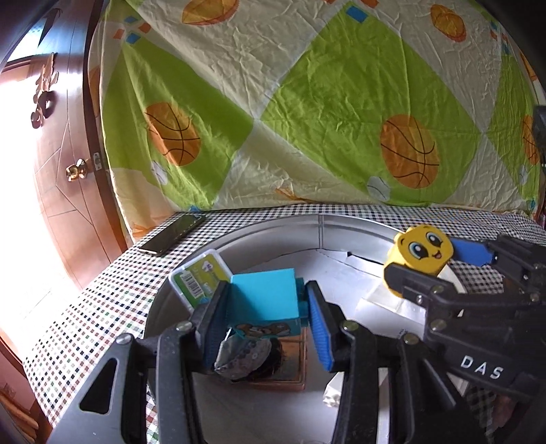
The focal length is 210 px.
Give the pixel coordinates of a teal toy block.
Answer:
[264,301]

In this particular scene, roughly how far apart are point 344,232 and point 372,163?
0.213 meters

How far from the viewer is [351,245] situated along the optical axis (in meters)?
0.258

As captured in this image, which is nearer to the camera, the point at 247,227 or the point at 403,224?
the point at 247,227

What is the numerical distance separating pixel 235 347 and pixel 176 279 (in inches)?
3.01

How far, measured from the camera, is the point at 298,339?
0.506 ft

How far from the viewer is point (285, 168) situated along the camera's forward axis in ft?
1.380

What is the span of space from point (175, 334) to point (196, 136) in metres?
0.430

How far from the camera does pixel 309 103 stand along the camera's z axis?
1.066 feet

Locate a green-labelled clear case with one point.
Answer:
(196,277)

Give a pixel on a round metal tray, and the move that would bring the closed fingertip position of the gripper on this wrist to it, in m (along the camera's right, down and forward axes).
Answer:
[273,222], offset (0.008, -0.049, 0.134)

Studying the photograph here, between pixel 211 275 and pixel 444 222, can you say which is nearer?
pixel 211 275

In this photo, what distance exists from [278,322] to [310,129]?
0.366 meters

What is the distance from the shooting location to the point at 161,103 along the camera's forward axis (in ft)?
1.170

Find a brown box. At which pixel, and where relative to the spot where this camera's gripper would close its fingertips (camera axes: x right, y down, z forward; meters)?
[286, 363], offset (0.015, 0.064, 0.007)

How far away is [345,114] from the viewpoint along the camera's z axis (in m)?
0.324

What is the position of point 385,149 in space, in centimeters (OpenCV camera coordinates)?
(23.4, -16.7, 34.0)

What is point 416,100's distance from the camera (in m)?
0.268

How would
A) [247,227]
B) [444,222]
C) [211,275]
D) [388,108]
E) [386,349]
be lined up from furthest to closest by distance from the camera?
[444,222]
[388,108]
[247,227]
[211,275]
[386,349]

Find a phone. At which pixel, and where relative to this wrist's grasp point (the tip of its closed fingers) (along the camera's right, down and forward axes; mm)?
(174, 234), offset (-189, -34, 267)

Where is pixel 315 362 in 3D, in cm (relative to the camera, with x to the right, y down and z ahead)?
(4.0, 10.7, 14.6)

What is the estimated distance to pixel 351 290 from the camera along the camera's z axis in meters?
0.215
